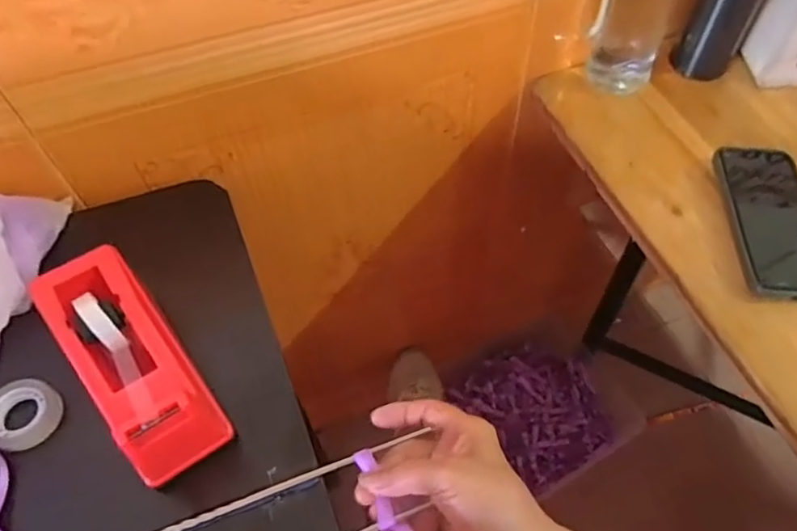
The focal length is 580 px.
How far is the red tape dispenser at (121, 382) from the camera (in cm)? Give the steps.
Edge pixels: (66, 263), (194, 466)
Physical size: about 16.1 cm
Size in pixels = sqrt((194 - 66)^2 + (466 - 263)^2) = 240 px
Distance = focal length * physical size / size in pixels = 580 * 16.1 / 240 = 38.9 cm
